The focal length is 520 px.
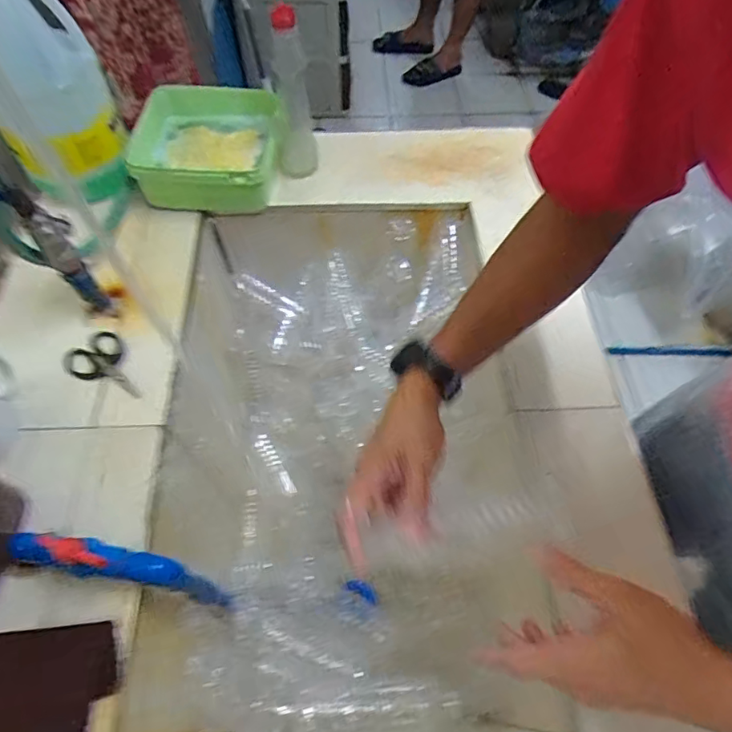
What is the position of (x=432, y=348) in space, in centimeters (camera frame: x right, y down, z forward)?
(6.0, -1.6, 47.2)

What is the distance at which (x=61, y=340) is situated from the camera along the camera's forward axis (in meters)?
0.644

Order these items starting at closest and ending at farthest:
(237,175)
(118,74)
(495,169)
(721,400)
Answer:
(721,400), (237,175), (495,169), (118,74)

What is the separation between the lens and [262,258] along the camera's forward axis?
0.783 meters

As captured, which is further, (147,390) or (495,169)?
(495,169)

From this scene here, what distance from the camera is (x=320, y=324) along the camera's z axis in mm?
849

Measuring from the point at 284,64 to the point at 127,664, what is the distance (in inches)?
27.96

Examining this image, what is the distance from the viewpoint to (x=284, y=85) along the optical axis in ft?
2.362

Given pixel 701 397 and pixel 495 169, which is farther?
pixel 495 169

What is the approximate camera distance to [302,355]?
855 mm

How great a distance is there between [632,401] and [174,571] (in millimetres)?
1353

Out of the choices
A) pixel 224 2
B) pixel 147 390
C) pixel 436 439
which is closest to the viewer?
pixel 436 439

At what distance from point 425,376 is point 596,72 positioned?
0.253 meters

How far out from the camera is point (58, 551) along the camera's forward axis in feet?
1.484

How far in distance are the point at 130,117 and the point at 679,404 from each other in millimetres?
1072

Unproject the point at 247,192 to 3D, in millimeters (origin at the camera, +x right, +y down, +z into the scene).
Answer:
(-166, -243, 736)

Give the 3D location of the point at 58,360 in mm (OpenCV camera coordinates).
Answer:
(-376, -7, 643)

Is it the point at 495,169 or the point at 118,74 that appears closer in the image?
the point at 495,169

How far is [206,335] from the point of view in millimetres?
839

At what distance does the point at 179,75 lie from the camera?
140.3 centimetres

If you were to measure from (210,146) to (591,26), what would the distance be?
7.655ft

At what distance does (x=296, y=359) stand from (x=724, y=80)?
67.3cm

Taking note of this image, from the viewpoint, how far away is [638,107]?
323 millimetres
